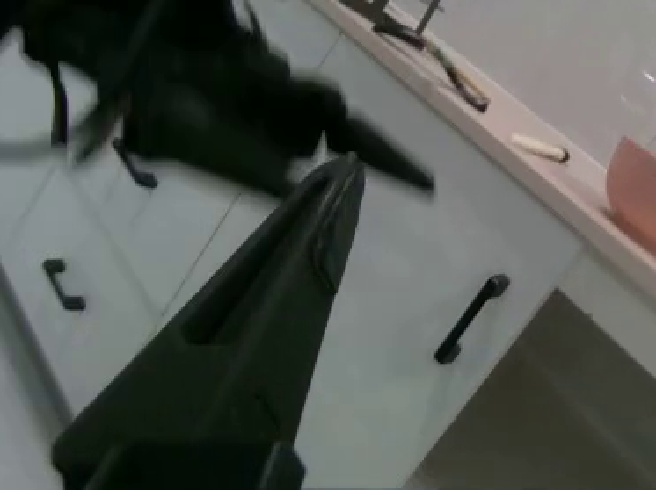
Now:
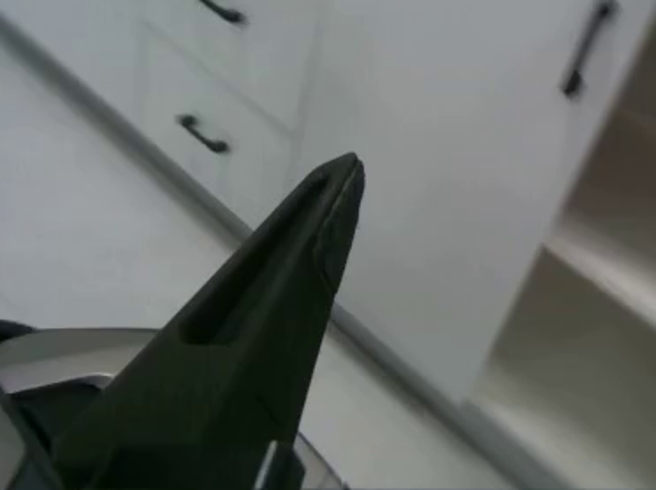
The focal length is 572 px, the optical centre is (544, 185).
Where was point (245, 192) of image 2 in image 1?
[83, 364]
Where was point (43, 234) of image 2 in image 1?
out of view
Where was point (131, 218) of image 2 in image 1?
out of view
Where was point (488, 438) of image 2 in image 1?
out of view
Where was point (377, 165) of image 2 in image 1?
hidden
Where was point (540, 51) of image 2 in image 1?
[427, 307]
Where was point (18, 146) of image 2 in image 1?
out of view
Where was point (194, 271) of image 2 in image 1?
out of view
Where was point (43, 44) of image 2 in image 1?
out of view
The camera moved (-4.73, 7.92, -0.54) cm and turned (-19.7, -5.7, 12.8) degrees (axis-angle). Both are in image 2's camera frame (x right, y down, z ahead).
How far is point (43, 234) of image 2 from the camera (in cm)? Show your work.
Match in image 1: out of view, so can't triangulate
Depth ~ 90.4 cm
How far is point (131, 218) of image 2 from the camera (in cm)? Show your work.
Match in image 1: out of view, so can't triangulate
Depth ~ 97.9 cm
